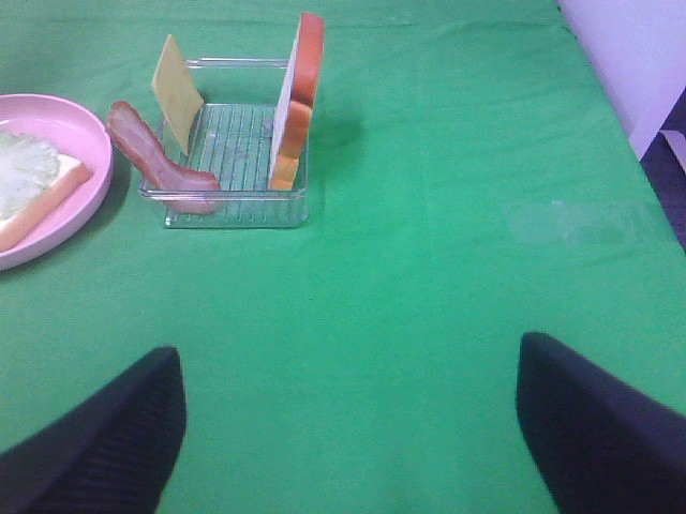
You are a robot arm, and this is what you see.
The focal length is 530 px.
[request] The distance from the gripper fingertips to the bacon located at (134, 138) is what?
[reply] 365 mm
